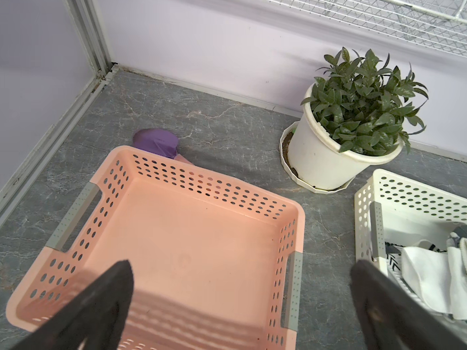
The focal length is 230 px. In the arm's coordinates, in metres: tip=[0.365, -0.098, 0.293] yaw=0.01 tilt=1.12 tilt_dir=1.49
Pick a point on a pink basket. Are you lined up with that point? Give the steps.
Pink basket: pixel (208, 236)
Going straight down, the gripper lands at: (200, 309)
Error right in the picture: about 0.005 m
Error up in the picture: about 0.092 m
Picture right, in the arm's axes = (cos(yaw), sin(yaw)) = (cos(0.01), sin(0.01)) = (1.000, 0.010)
Picture up, in the arm's axes = (-sin(yaw), cos(yaw)) = (-0.010, 1.000)
Move = error right * picture right + error up * picture up = 0.005 * (1.000, 0.010) + 0.092 * (-0.010, 1.000) = (0.004, 0.092) m
Goal = tip + move = (0.365, -0.098) + (0.004, 0.092) = (0.369, -0.006) m
Distance to move = sqrt(0.004^2 + 0.092^2) = 0.092 m
Lined up (within 0.02 m)? 0.092 >= 0.02, so no
